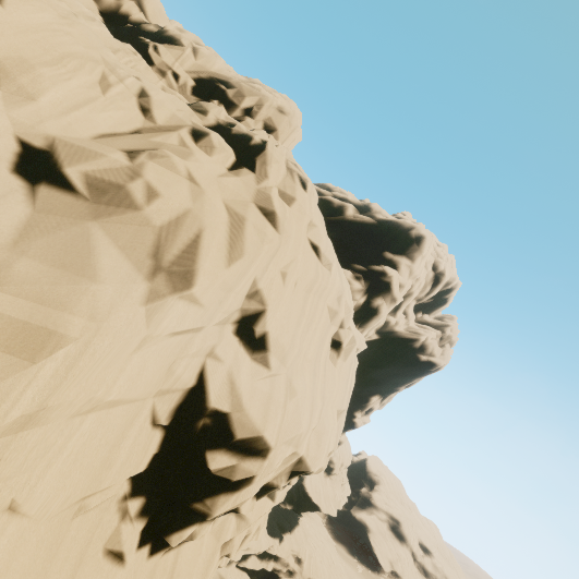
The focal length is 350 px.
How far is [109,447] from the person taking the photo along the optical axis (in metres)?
6.80

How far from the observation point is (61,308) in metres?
5.31

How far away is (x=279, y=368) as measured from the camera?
10.8 meters

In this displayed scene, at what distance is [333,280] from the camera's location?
13775mm

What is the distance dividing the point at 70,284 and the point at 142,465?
15.7 ft

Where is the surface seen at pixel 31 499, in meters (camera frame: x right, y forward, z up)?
(-4.18, 5.37, -3.41)

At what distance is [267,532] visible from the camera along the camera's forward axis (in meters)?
41.9

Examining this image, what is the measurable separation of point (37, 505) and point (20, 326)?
320 cm

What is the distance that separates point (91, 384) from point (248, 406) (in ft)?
15.5

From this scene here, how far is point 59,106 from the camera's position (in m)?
8.48

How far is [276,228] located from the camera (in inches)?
411

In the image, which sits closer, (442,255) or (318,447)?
(318,447)

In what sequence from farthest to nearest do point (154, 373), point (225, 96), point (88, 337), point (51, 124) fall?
point (225, 96) → point (51, 124) → point (154, 373) → point (88, 337)

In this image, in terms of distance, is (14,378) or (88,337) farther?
(88,337)

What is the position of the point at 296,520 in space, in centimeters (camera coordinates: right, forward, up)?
(89, 4899, -3311)

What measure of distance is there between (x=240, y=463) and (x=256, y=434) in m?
0.88

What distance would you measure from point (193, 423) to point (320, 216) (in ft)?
31.5

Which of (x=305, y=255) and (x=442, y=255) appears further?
(x=442, y=255)

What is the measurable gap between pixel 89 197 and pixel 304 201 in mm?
7670

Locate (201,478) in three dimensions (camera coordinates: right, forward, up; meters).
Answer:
(-2.36, 9.04, -5.02)

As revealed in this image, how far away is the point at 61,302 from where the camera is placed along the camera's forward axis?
5.35 metres

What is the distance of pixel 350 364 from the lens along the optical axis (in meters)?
15.9

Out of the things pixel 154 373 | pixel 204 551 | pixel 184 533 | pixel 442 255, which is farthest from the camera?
pixel 442 255
